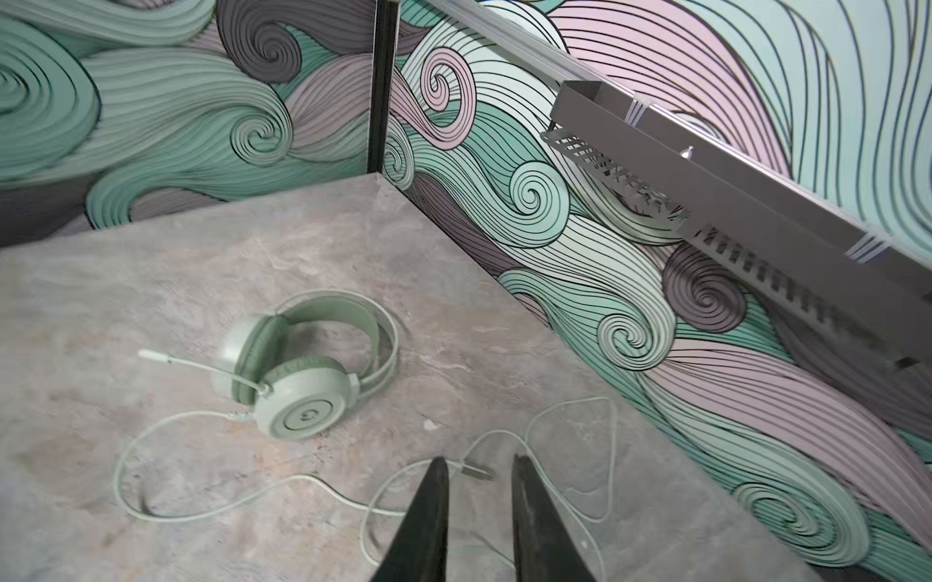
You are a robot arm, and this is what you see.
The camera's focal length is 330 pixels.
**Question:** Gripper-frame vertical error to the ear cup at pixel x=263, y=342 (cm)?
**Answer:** 13.9 cm down

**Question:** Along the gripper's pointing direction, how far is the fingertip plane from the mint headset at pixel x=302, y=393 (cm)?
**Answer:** 21.1 cm

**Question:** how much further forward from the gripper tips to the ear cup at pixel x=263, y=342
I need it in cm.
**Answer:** 25.4 cm

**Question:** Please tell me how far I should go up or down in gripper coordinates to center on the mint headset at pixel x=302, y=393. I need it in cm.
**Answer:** 17.1 cm down

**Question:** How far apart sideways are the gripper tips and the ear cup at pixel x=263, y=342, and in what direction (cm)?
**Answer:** 24.8 cm to the left

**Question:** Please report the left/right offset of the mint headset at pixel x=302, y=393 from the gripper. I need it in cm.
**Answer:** 19.0 cm to the left

